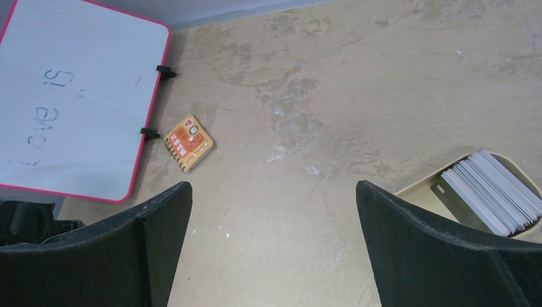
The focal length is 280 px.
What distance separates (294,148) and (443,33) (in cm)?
29.8

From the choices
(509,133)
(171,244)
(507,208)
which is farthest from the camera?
(509,133)

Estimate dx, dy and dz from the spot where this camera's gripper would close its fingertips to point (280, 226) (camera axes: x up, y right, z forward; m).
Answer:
(-0.093, 0.009, 0.289)

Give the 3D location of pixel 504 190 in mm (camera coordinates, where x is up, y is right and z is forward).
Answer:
(-34, 245, 294)

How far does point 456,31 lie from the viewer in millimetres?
428

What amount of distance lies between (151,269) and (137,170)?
56.2 cm

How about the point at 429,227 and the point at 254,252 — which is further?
the point at 254,252

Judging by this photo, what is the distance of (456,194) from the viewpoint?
12.37 inches

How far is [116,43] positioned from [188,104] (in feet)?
0.69

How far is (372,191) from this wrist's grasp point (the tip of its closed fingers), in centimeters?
5.1

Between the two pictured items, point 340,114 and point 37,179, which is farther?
point 37,179

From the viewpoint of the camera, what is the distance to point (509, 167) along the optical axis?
1.039 feet

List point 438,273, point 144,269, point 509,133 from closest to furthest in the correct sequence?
1. point 438,273
2. point 144,269
3. point 509,133

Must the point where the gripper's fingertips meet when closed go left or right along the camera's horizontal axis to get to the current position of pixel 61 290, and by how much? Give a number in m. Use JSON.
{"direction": "left", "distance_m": 0.045}

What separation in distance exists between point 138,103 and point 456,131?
594 mm

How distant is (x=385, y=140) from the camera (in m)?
0.42

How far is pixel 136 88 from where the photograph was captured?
0.60 metres

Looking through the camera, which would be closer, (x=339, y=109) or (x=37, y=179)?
(x=339, y=109)

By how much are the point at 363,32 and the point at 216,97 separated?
30.7cm

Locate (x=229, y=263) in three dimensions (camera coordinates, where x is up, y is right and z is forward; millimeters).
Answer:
(-172, -77, 453)

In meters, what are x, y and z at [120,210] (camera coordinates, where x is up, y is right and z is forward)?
(-0.110, -0.331, 0.585)

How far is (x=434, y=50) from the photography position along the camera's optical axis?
1.417ft

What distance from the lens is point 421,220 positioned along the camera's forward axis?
90mm

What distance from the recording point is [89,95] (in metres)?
0.57

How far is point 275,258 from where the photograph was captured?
1.399ft

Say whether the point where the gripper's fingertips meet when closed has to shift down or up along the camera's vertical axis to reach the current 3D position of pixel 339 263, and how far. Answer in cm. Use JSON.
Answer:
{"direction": "down", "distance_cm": 13.3}

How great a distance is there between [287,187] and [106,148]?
38.8cm
